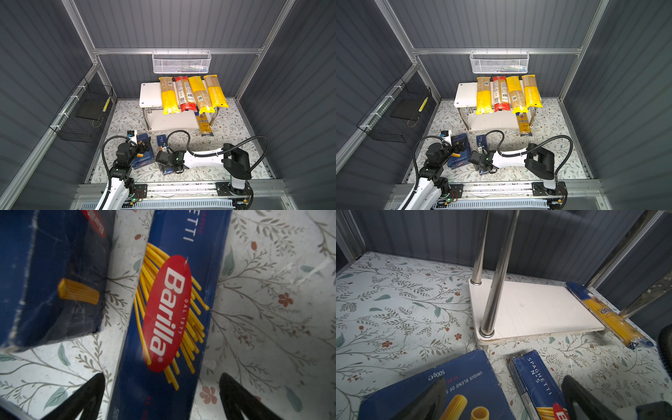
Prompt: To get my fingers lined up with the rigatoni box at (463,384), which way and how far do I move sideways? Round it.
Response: Left 5 centimetres

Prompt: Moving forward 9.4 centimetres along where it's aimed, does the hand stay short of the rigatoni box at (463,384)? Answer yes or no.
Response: No

